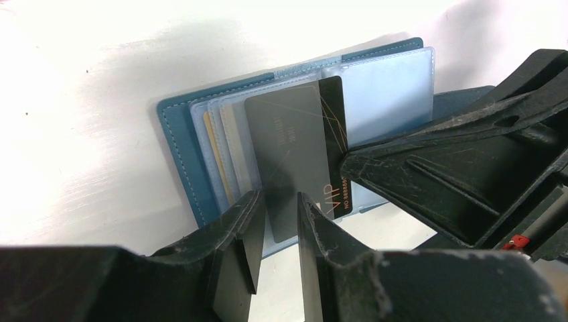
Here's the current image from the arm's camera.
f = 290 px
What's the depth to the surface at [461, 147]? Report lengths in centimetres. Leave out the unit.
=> 13.9
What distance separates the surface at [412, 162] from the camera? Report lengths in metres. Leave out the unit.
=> 0.149
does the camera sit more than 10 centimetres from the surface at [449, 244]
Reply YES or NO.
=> YES
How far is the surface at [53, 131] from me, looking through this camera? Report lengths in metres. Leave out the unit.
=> 0.112
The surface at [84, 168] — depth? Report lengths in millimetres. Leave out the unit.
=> 121
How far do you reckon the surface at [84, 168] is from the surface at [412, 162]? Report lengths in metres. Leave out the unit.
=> 0.152
